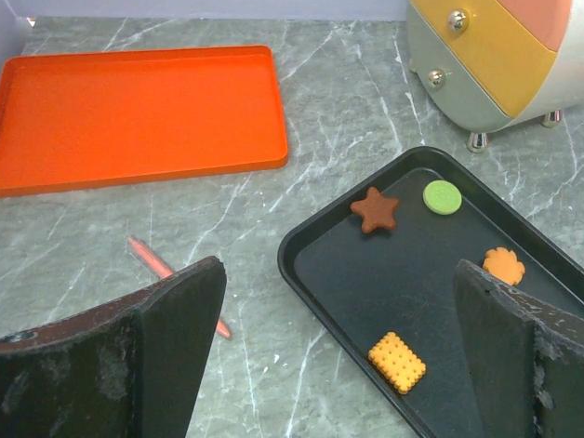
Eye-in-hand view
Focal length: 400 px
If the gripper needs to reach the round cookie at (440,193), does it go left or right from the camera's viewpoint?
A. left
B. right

B.

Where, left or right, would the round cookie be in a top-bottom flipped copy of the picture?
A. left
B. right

B.

